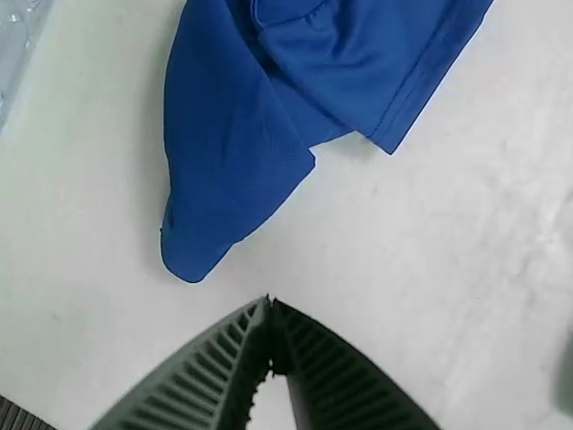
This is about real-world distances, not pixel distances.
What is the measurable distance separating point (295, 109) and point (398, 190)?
8.0 cm

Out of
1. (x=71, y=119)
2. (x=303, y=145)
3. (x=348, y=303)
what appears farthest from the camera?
(x=71, y=119)

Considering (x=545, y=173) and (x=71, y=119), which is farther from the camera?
(x=71, y=119)

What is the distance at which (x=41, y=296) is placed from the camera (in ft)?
1.093

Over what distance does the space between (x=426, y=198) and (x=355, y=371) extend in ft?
0.651

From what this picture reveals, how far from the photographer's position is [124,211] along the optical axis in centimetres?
32.1

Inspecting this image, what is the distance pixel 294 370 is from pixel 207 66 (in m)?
0.201

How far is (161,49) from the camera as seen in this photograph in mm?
319

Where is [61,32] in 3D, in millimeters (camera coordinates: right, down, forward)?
(-158, -128, 336)

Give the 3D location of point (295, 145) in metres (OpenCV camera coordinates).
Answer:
(0.005, -0.037, 0.247)

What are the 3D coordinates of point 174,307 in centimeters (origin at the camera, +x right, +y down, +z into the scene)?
(-7.4, 6.1, 31.1)

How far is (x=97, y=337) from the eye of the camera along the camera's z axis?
0.323m

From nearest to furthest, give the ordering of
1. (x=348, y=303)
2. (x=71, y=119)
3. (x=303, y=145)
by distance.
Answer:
(x=303, y=145) → (x=348, y=303) → (x=71, y=119)

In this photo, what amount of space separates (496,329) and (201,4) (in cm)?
24.8

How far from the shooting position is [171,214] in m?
0.266

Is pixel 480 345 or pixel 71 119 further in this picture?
pixel 71 119

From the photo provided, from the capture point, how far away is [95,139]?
0.328m

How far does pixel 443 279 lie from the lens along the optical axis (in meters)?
0.274

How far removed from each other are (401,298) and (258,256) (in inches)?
3.67

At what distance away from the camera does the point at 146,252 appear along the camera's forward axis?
1.039 ft

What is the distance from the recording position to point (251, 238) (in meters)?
0.301

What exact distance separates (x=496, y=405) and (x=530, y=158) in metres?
0.143

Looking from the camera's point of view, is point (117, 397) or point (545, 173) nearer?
point (545, 173)
